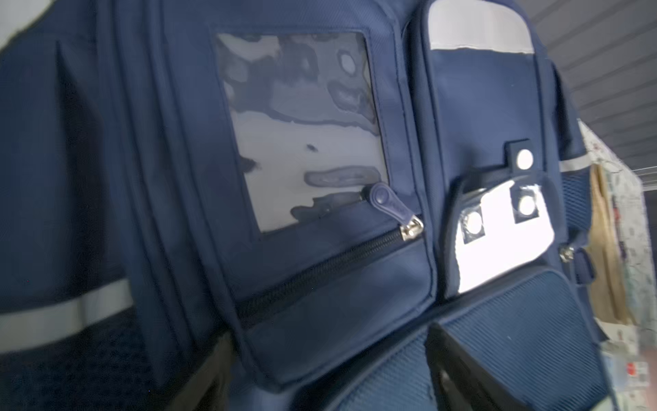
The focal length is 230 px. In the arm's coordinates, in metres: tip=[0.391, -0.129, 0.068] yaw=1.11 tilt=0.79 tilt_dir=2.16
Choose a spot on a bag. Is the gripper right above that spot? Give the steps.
Bag: pixel (320, 266)
Going straight down, the gripper lands at: (314, 329)
Gap right in the picture ~ 0.003 m
Gap up in the picture ~ 0.027 m
Picture right, in the arm's axes = (cos(yaw), sin(yaw)) = (cos(1.11), sin(1.11)) = (0.445, 0.896)
Picture up, in the arm's axes = (-sin(yaw), cos(yaw)) = (-0.896, 0.445)
Move = gap right * picture right + gap up * picture up = 0.003 * (0.445, 0.896) + 0.027 * (-0.896, 0.445) = (-0.023, 0.015) m
Target = tip + move = (0.391, -0.129) + (-0.023, 0.015) = (0.368, -0.114) m
Length of the move = sqrt((-0.023)**2 + 0.015**2) = 0.027 m
Lined up (within 0.02 m)? 0.027 >= 0.02, so no
